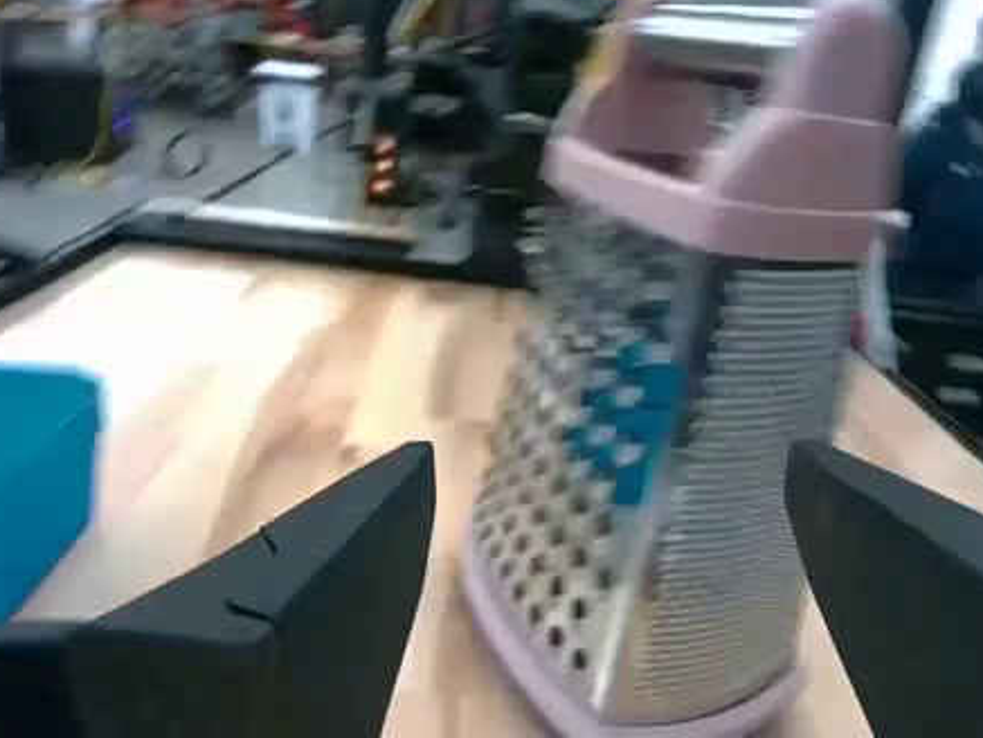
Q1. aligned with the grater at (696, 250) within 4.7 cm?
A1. Yes

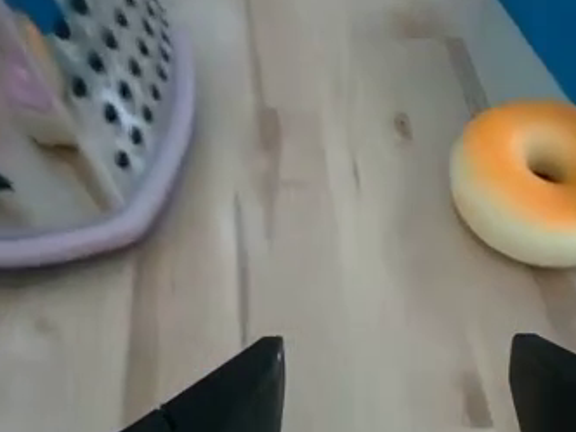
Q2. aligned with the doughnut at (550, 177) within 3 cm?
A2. No

